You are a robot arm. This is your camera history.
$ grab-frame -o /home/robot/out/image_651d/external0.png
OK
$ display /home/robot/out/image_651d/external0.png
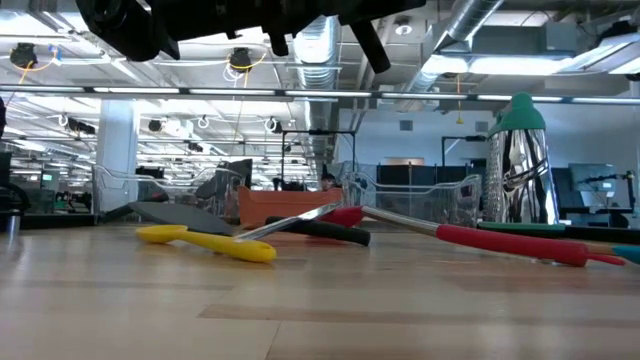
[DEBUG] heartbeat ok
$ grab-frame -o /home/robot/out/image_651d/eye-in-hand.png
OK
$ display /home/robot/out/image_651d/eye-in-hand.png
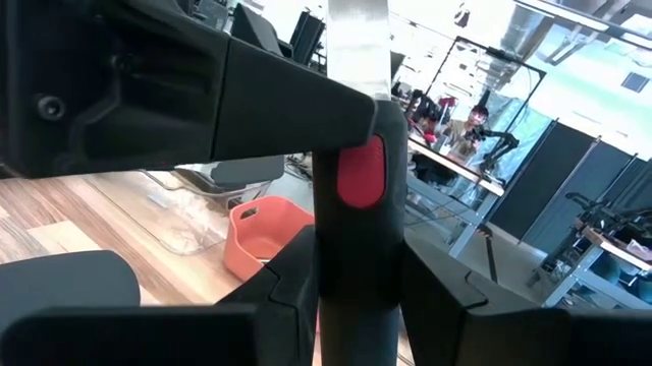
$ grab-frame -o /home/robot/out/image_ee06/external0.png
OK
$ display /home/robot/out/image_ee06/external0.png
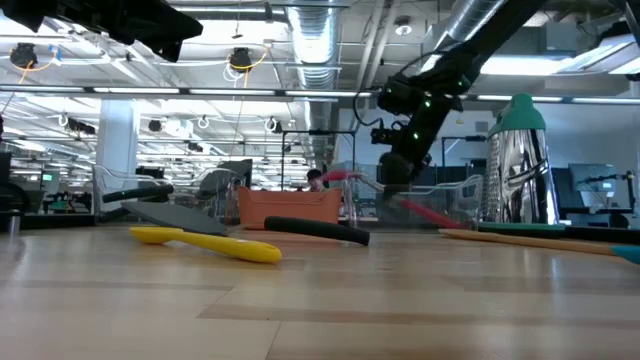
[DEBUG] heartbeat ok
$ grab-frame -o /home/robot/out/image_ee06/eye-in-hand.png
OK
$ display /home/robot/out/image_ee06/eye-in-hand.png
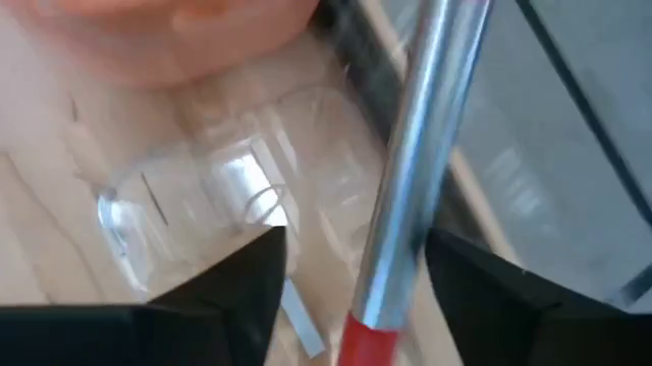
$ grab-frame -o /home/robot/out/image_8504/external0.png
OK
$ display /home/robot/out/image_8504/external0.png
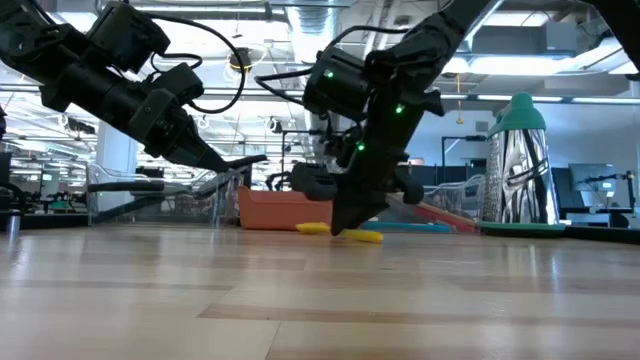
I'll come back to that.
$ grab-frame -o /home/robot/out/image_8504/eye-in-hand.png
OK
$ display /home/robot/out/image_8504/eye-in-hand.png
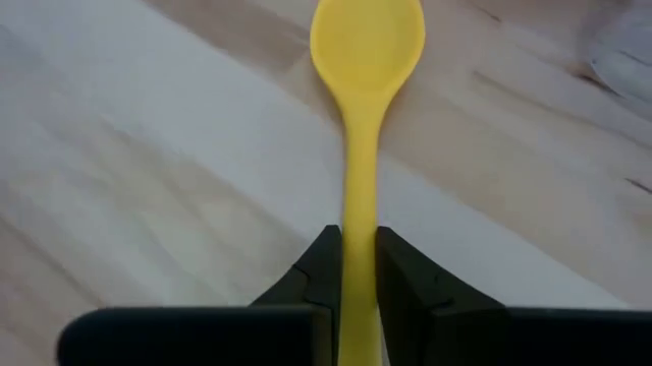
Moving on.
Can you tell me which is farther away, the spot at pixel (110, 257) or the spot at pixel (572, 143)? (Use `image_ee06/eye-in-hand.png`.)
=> The spot at pixel (572, 143)
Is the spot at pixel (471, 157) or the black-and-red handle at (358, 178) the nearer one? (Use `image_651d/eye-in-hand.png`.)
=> The black-and-red handle at (358, 178)
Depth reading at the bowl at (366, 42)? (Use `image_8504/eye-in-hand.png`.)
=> Approx. 12.8 centimeters
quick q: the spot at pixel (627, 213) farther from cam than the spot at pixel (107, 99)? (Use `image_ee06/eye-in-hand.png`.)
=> Yes
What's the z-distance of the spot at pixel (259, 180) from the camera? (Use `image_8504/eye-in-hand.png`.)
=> Approx. 12.1 centimeters
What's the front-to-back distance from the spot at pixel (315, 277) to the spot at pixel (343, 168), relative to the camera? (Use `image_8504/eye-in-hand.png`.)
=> Approx. 5.4 centimeters
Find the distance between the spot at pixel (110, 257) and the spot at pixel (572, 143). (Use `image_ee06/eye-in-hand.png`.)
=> Approx. 171.3 centimeters
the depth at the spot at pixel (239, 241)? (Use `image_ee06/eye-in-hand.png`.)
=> Approx. 16.8 centimeters
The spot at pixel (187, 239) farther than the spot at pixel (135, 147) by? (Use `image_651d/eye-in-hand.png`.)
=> Approx. 39.5 centimeters
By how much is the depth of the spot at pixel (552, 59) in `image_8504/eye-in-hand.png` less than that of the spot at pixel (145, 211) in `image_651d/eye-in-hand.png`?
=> 34.8 centimeters
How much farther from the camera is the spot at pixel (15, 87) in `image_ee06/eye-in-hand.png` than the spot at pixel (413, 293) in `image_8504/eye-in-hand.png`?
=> 9.3 centimeters
